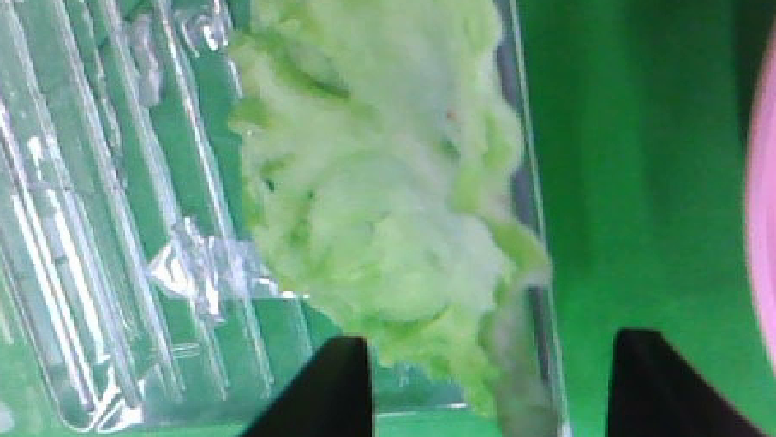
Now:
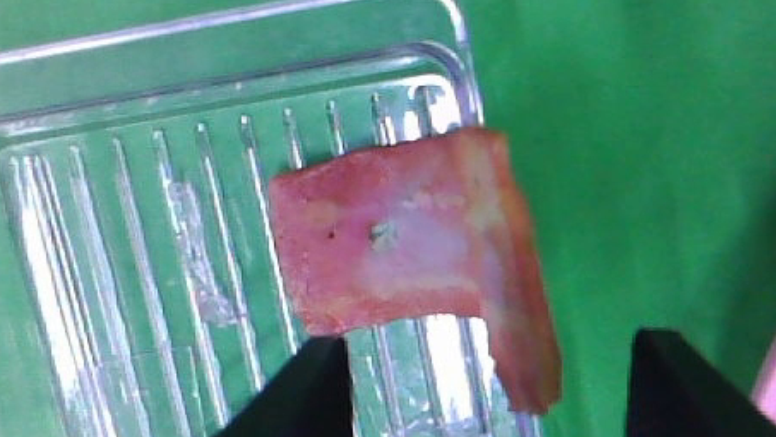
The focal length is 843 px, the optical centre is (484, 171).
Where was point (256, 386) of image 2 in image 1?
on the gripper
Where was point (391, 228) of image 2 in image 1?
out of view
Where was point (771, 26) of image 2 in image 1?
out of view
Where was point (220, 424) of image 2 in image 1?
on the gripper
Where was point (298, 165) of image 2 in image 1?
out of view
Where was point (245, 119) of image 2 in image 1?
out of view
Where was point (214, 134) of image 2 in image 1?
out of view
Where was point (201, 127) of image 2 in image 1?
out of view
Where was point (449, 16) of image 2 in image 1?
out of view
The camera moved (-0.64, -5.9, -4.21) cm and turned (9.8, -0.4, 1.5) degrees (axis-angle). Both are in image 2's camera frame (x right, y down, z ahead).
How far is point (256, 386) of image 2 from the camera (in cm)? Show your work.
Same point in image 1: it moves with the camera, so can't triangulate
Estimated depth ≈ 10.0 cm
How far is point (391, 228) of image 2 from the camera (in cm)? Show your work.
Same point in image 1: out of view, so can't triangulate
Estimated depth ≈ 20.4 cm
